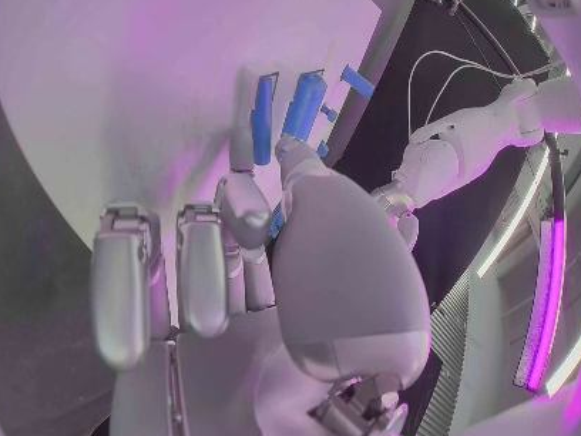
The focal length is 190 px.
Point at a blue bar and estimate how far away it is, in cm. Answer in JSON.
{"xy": [261, 117], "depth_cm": 11.1}
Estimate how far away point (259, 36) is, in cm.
9.6
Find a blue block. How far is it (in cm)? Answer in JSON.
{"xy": [311, 89], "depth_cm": 12.6}
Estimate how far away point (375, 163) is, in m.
0.717
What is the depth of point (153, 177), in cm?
9.2
